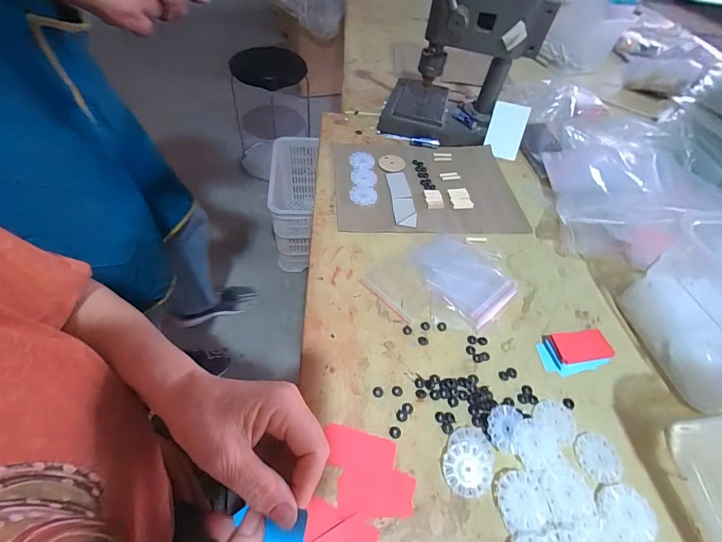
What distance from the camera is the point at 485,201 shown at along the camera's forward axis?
0.517m

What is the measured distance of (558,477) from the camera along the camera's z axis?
0.938 ft

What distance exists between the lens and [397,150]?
57.0cm

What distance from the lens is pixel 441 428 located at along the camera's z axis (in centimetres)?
30.8

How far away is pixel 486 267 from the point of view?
0.431 metres

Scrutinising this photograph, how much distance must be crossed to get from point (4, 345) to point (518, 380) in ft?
1.325

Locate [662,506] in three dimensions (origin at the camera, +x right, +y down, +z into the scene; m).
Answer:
(0.261, 0.204, 0.290)

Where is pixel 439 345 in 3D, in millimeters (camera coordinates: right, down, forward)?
(85, 80, 360)

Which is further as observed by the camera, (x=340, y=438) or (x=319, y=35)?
(x=319, y=35)

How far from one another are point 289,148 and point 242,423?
127.1 centimetres

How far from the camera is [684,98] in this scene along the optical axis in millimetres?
636

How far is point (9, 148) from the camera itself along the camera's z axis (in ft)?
1.104

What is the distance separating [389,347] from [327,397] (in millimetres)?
82

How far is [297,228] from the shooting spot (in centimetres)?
113.0

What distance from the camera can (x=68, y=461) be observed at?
20.9 centimetres

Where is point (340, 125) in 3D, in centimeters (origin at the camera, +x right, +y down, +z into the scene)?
(-3.7, -26.3, 60.5)

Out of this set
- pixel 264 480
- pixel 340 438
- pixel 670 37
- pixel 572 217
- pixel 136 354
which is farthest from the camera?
pixel 670 37

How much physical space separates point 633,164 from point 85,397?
2.275 feet

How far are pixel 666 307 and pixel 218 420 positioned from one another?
0.460 meters

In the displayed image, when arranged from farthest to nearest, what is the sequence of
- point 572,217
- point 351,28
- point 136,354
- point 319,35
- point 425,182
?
point 319,35 > point 351,28 > point 425,182 > point 572,217 > point 136,354

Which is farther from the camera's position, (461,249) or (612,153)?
(612,153)

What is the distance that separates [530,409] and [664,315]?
19.8 cm

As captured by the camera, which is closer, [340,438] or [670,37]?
[340,438]
